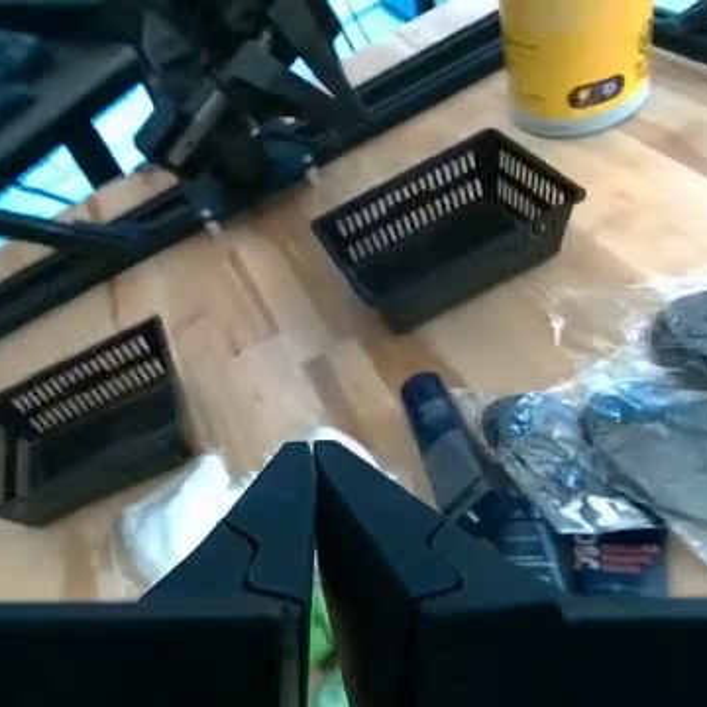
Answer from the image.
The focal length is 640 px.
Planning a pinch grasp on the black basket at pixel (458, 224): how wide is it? Maybe 16.1 cm.
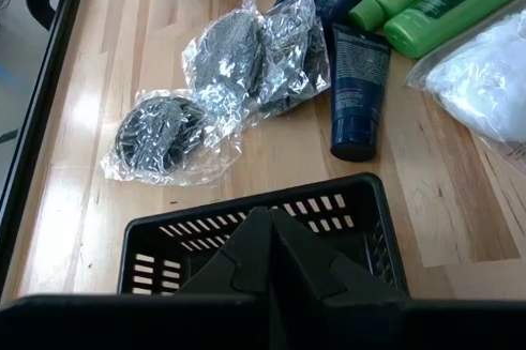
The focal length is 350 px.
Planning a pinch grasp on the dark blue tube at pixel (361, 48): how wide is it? Maybe 3.3 cm.
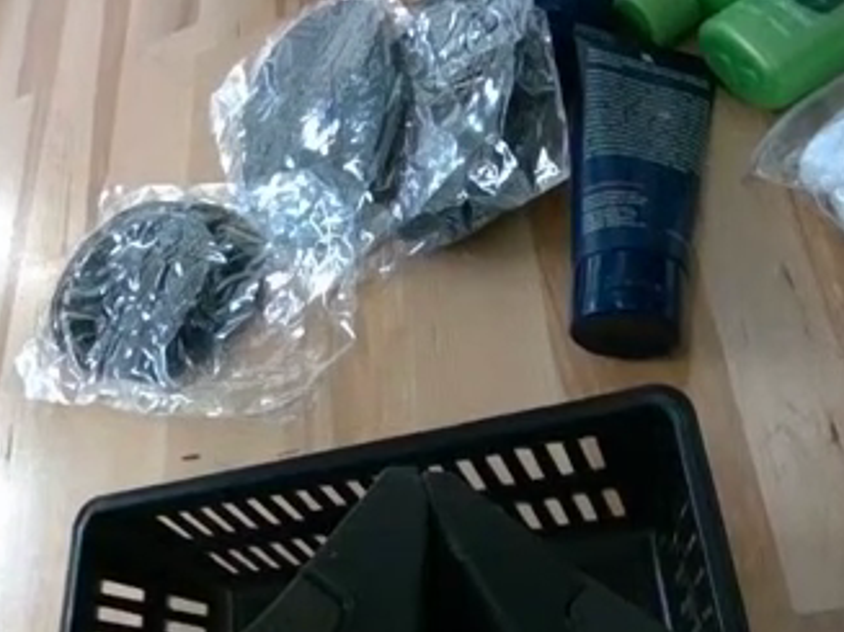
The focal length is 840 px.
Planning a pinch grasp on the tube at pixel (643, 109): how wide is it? Maybe 3.4 cm.
